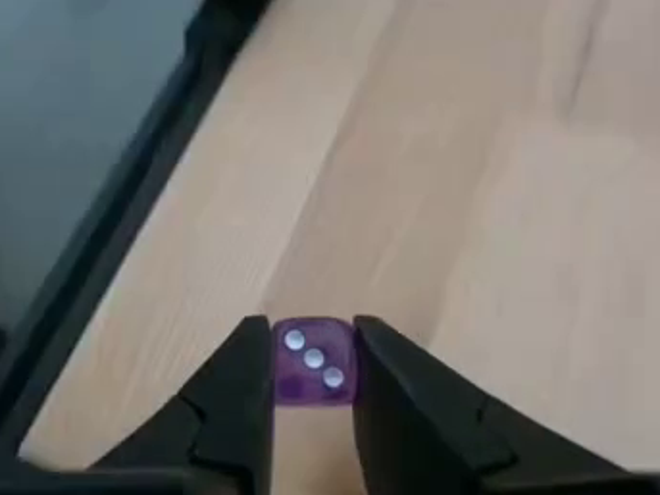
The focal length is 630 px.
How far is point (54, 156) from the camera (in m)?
1.35
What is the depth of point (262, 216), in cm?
19.6
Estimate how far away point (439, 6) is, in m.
0.23
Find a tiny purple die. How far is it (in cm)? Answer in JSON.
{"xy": [314, 345], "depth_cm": 10.5}
